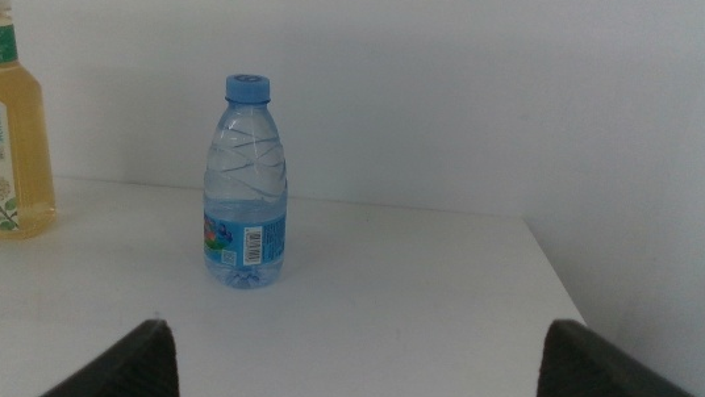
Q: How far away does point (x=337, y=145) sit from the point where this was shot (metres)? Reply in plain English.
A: Point (x=337, y=145) appears at a camera distance of 0.635 m.
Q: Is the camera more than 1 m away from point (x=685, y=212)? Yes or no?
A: No
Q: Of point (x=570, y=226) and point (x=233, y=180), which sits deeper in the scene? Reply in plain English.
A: Measured from the camera, the farther of point (x=570, y=226) and point (x=233, y=180) is point (x=570, y=226).
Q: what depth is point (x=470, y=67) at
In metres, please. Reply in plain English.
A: Looking through the camera, point (x=470, y=67) is about 0.602 m away.
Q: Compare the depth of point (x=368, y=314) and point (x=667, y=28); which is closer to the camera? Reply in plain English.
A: Between point (x=368, y=314) and point (x=667, y=28), the one more in the foreground is point (x=368, y=314).
